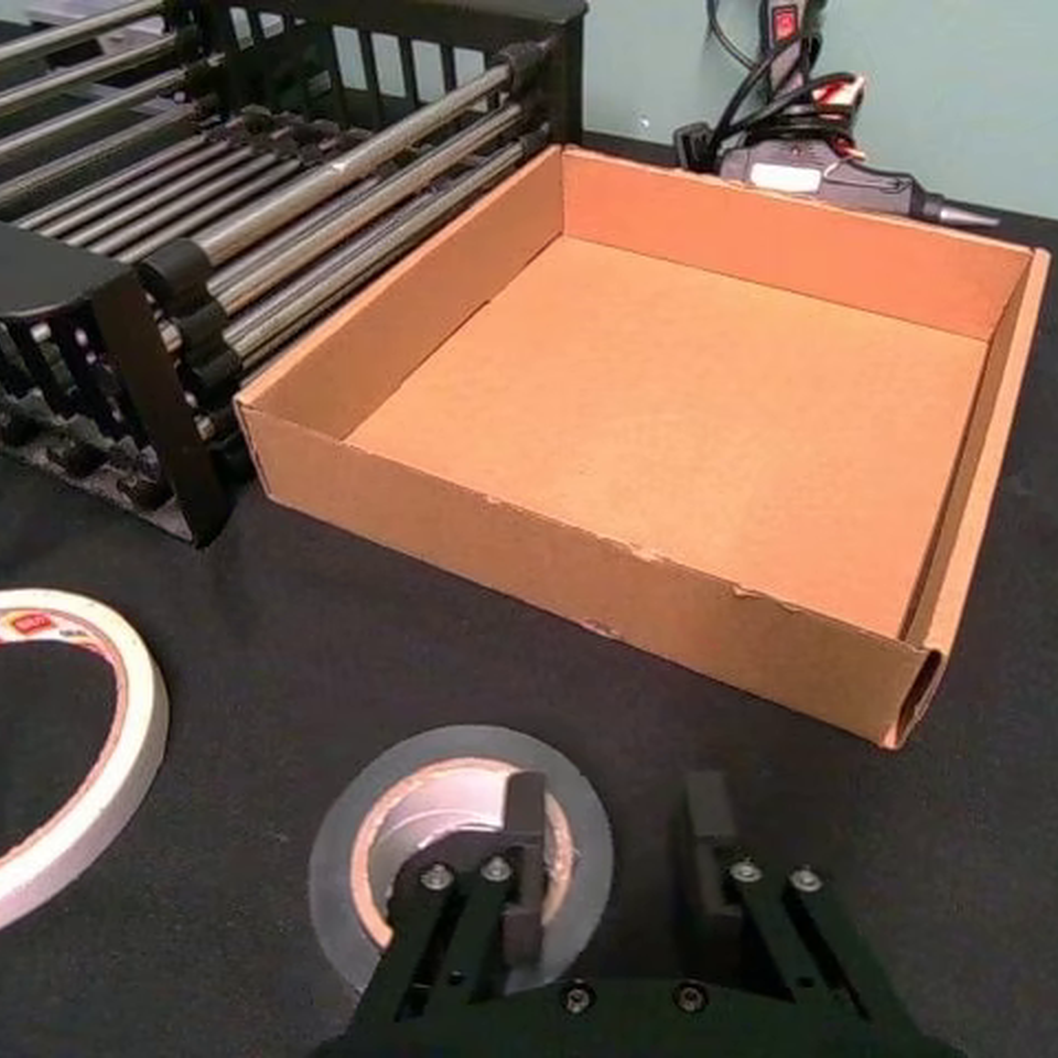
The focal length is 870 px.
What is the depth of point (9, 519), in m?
0.270
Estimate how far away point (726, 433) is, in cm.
29.6
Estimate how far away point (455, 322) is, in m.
0.335
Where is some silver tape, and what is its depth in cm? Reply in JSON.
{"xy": [342, 867], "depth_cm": 18.3}
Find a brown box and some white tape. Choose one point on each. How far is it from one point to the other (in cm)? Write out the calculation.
Brown box: at (605, 580), depth ≈ 22.2 cm
White tape: at (5, 759), depth ≈ 21.2 cm
Offset across the image ≈ 15.4 cm
Depth offset = 22.2 - 21.2 = 1.0 cm
Total distance = sqrt(offset across the image^2 + depth offset^2) = sqrt(15.4^2 + 1.0^2) = 15.4 cm
